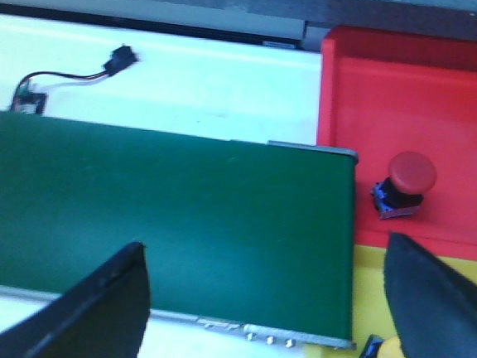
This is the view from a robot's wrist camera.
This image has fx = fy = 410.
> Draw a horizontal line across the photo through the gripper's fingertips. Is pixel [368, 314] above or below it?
Below
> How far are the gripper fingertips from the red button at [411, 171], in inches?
~9.7 inches
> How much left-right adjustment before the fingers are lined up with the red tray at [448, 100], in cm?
Right by 20.1 centimeters
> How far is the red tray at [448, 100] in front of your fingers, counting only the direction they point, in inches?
~13.9 inches
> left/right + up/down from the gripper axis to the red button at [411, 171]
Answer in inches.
Right by 4.6 inches, down by 2.2 inches
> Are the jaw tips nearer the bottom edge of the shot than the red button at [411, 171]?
Yes
